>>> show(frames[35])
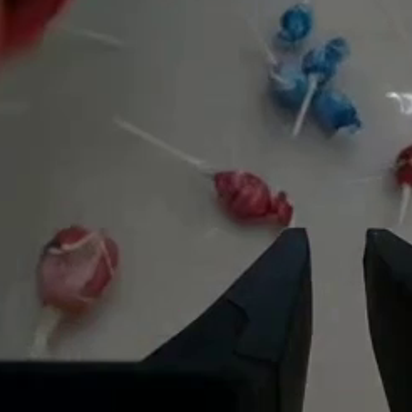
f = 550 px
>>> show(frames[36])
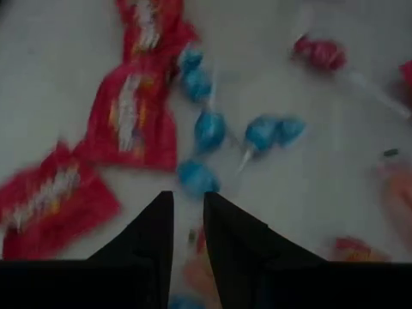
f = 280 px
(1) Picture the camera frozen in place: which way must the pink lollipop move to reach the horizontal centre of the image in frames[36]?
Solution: left
